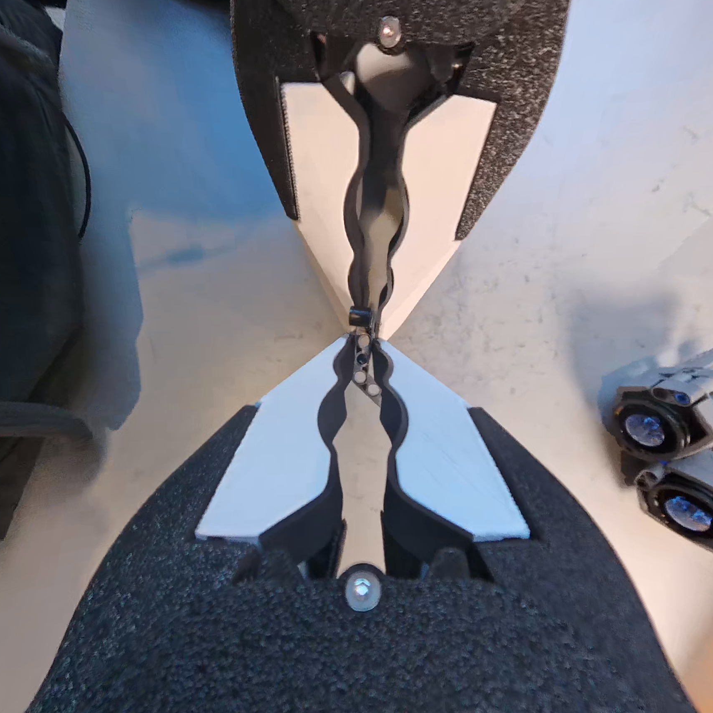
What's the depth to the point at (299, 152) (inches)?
Approximately 4.6 inches.

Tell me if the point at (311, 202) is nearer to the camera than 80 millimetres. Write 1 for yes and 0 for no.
0

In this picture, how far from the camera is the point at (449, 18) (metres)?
It's 0.088 metres away.

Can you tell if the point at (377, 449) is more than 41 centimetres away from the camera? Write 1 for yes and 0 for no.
0

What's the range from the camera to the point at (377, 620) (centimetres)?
Its depth is about 4.7 centimetres.

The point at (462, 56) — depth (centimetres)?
Its depth is about 10.0 centimetres.

